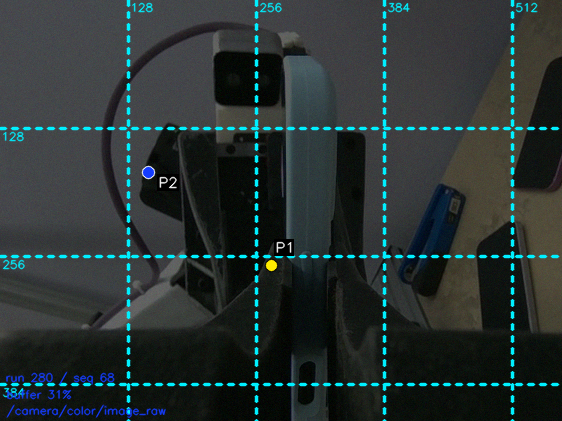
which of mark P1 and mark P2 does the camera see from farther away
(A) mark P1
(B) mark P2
B
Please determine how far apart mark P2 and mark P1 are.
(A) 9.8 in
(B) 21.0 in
A
